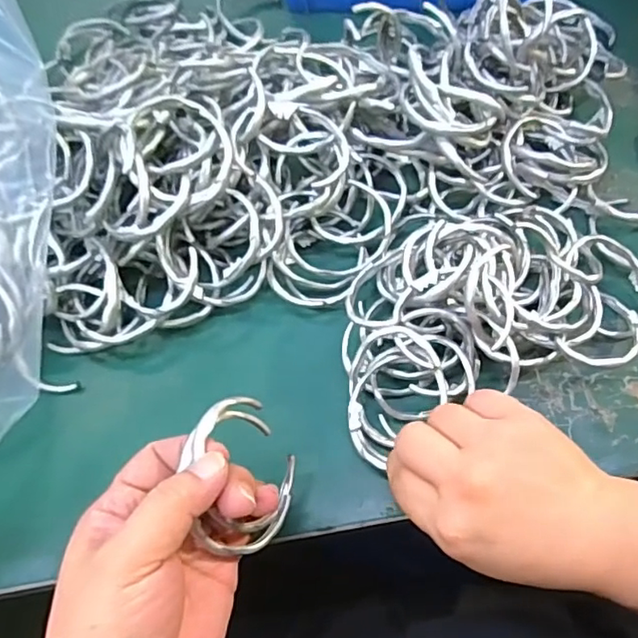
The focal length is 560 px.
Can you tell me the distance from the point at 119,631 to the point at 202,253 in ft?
0.750

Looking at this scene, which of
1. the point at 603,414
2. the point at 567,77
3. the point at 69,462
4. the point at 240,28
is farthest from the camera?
the point at 240,28

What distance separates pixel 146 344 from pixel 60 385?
0.170ft

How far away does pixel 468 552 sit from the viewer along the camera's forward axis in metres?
0.226

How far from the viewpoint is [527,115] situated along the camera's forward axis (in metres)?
0.379

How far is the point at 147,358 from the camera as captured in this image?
0.377m

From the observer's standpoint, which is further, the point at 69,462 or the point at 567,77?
the point at 567,77

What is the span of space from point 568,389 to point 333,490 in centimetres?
15.2

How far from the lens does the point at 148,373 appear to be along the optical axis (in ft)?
1.211

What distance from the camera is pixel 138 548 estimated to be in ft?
0.712

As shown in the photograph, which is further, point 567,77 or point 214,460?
point 567,77

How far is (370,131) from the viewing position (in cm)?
40.6

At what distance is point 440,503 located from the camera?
0.772 feet

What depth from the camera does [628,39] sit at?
0.454 m

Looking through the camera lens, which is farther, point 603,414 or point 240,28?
point 240,28

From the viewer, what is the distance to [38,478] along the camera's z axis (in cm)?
34.3

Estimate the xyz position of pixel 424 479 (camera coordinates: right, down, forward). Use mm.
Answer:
(49, 74, 246)

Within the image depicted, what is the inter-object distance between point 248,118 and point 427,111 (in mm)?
106

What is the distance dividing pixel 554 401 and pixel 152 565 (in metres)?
0.227

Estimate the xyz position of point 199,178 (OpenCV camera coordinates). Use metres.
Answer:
(-0.063, -0.077, 0.358)

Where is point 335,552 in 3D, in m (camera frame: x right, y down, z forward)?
(0.016, 0.197, 0.457)

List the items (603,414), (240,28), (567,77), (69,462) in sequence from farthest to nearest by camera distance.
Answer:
1. (240,28)
2. (567,77)
3. (69,462)
4. (603,414)

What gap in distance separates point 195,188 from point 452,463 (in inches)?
8.70
